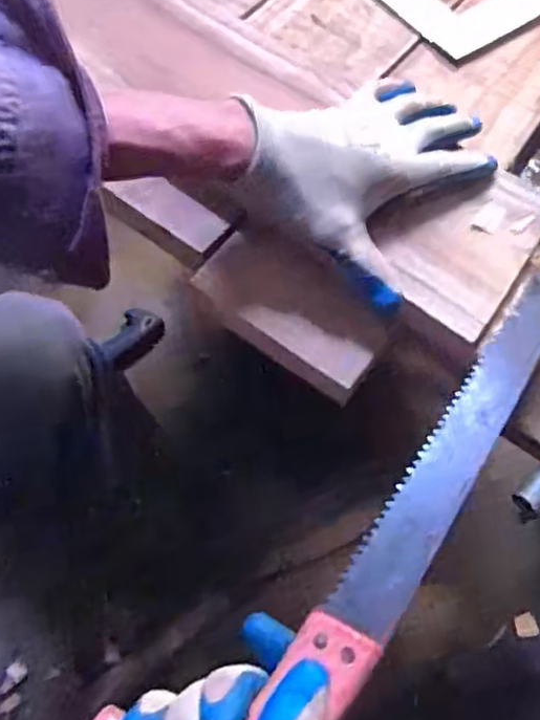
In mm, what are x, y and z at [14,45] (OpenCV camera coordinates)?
(-137, -169, 362)

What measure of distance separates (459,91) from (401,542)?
15.06 inches

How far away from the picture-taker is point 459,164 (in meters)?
0.448

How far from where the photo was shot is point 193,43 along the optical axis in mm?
529

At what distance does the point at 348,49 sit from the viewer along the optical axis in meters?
0.563

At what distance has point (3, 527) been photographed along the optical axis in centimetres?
88.6

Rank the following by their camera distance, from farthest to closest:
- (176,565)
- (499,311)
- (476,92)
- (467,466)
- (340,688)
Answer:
(176,565)
(476,92)
(499,311)
(467,466)
(340,688)

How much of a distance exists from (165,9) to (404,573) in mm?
462

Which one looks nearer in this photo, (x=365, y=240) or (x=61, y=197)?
(x=61, y=197)

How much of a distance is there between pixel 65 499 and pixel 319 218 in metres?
0.620

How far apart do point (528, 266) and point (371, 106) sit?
16.0cm

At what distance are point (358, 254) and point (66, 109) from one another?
0.182 metres

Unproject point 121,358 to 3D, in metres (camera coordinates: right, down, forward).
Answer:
(-0.218, -0.005, 1.039)

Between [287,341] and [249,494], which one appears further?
[249,494]

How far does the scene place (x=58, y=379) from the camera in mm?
525

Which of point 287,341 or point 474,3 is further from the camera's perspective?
point 474,3

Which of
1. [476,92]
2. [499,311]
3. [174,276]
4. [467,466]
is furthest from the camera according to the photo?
[174,276]

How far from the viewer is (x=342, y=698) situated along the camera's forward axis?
331mm

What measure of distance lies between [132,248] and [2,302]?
49.9 cm

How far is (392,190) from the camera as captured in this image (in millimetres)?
427

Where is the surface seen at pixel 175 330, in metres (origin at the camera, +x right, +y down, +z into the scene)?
(-0.139, -0.047, 1.036)

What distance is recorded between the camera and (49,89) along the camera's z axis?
33.7 centimetres

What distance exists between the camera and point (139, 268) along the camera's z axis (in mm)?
997
